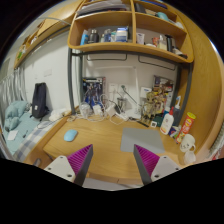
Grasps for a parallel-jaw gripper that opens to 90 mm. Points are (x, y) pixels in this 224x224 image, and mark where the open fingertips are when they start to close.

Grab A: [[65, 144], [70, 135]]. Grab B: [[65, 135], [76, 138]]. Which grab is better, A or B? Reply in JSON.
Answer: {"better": "B", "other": "finger_hits_object"}

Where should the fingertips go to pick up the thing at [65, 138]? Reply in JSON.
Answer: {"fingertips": [[63, 138], [74, 141]]}

